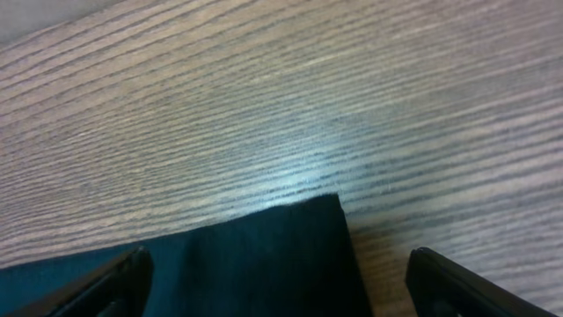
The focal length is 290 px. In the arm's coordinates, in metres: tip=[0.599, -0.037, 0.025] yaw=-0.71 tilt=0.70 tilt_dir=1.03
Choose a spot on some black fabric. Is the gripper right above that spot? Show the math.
Black fabric: pixel (265, 264)
Where the gripper would land: (287, 256)
Offset right in the picture: about -0.009 m
Offset up in the picture: about -0.004 m
Picture right, in the arm's axes = (cos(yaw), sin(yaw)) = (cos(-0.71), sin(-0.71)) = (0.758, -0.652)
Picture up, in the arm's axes = (-sin(yaw), cos(yaw)) = (0.652, 0.758)
Move = offset right * picture right + offset up * picture up = -0.009 * (0.758, -0.652) + (-0.004) * (0.652, 0.758) = (-0.009, 0.003) m
Goal = tip + move = (0.599, -0.037) + (-0.009, 0.003) = (0.590, -0.034) m
Distance to move = sqrt((-0.009)^2 + 0.003^2) = 0.009 m
Lined up (within 0.02 m)? 0.009 < 0.02, so yes
